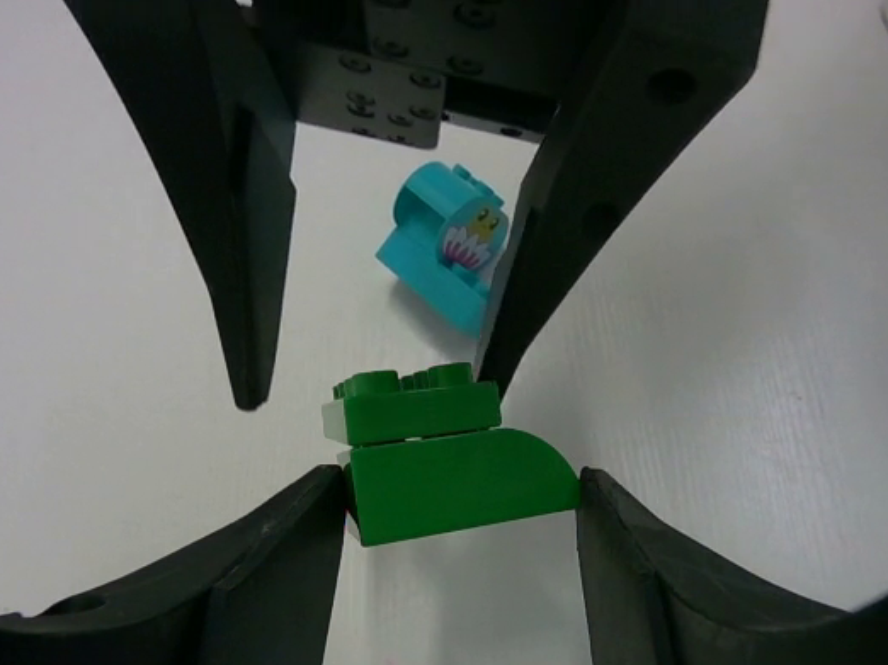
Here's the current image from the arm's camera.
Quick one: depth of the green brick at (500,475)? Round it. 5 in
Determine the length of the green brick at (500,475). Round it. 2 in
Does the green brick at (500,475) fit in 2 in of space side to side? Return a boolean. true
